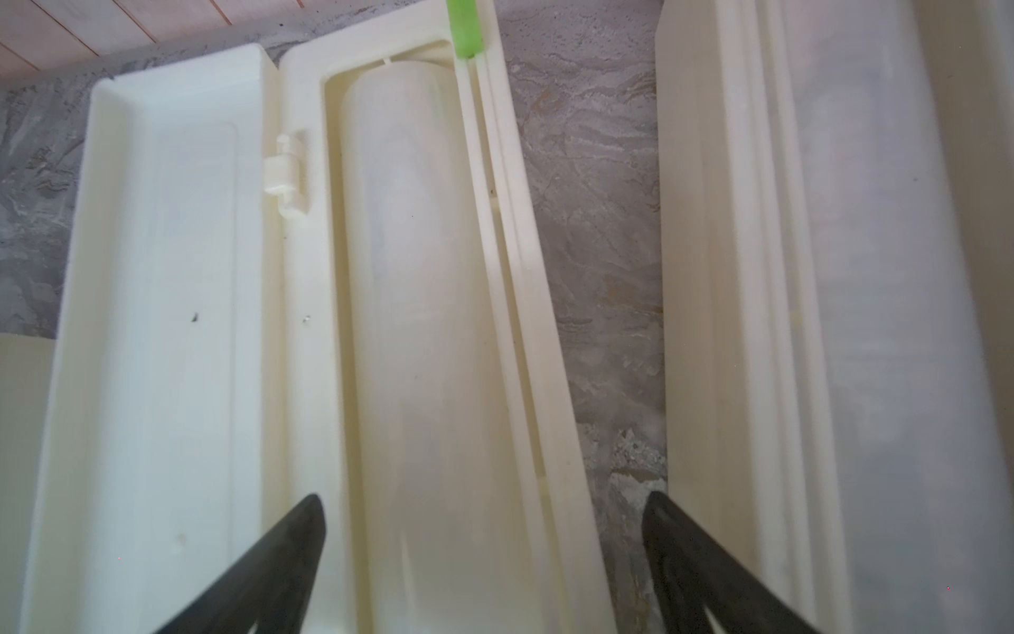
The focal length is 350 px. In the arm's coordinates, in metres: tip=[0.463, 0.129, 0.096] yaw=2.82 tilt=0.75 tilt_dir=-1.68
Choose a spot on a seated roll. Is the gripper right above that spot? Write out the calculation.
Seated roll: at (418, 329)
Spot straight below the gripper: (495, 506)
Gap right in the image ≈ -0.026 m
Gap up in the image ≈ 0.049 m
Image right, in the arm's axes = (cos(yaw), sin(yaw)) = (cos(2.82), sin(2.82)) = (-0.949, 0.316)
Image up, in the arm's axes = (-sin(yaw), cos(yaw)) = (-0.316, -0.949)
Move = gap right * image right + gap up * image up = -0.026 * (-0.949, 0.316) + 0.049 * (-0.316, -0.949) = (0.009, -0.055) m
New position = tip + move = (0.463, 0.129) + (0.009, -0.055) = (0.472, 0.074) m
Length of the move = sqrt(0.009^2 + (-0.055)^2) = 0.056 m
Lined up (within 0.02 m)? 0.056 >= 0.02, so no
